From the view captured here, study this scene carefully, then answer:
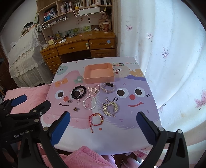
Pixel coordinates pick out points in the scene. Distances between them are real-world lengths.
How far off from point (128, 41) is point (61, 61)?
101.5 centimetres

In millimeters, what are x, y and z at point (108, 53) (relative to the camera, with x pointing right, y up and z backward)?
(77, 491, -1017)

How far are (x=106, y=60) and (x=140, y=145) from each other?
1.960 feet

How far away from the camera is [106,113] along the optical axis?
35.3cm

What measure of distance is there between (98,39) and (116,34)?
24.4cm

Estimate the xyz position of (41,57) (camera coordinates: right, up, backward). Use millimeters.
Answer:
(-1092, 562, -991)

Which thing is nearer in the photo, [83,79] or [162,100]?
[162,100]

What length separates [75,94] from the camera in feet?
1.406

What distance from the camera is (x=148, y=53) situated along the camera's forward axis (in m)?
0.411

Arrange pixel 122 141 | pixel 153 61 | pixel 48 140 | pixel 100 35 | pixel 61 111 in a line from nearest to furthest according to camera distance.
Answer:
pixel 48 140, pixel 122 141, pixel 153 61, pixel 61 111, pixel 100 35

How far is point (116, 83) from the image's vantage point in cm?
45.5

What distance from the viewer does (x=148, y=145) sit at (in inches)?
9.48

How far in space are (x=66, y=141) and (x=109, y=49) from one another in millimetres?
1070

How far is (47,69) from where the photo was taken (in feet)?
3.909

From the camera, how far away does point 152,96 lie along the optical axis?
1.257 ft

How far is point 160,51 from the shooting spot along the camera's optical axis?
0.249 meters

